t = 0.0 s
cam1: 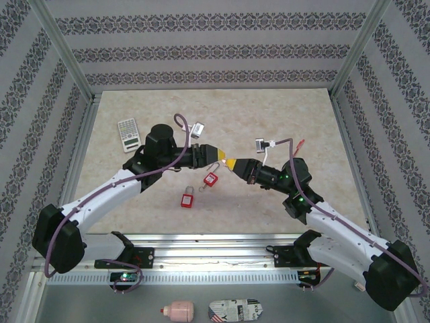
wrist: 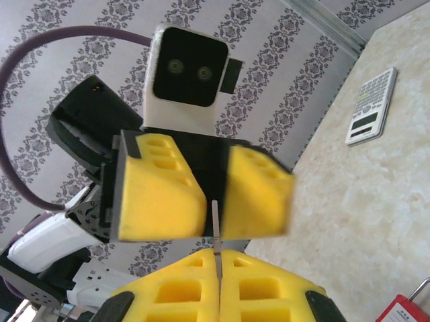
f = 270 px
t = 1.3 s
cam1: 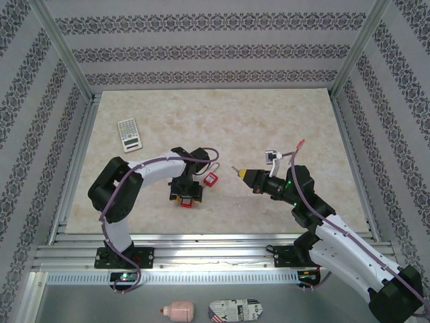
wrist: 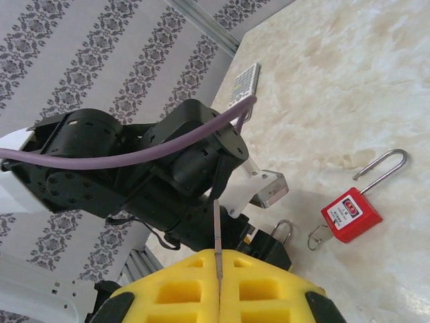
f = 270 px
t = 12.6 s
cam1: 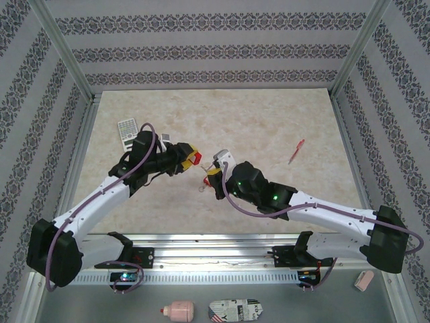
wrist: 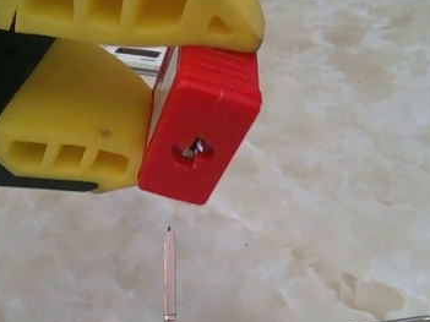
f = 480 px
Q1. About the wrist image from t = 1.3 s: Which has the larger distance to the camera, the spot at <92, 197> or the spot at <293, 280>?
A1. spot at <92, 197>

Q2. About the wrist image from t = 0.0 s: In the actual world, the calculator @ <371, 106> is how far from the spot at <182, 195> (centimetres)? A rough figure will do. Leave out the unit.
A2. 56

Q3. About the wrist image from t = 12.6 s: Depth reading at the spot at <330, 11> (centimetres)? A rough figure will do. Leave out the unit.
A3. 52

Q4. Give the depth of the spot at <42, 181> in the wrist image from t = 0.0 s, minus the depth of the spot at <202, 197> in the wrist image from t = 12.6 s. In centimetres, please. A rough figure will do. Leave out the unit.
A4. 56

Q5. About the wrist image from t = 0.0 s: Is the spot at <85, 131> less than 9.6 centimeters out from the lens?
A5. no

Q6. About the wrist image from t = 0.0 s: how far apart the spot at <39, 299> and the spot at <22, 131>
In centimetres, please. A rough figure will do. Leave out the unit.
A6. 45

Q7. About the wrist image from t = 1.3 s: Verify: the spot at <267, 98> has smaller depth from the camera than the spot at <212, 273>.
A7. no

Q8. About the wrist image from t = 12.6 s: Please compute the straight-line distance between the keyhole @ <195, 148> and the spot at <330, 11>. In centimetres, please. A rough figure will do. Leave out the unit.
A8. 44

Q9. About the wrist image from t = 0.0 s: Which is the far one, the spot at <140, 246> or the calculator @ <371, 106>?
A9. spot at <140, 246>

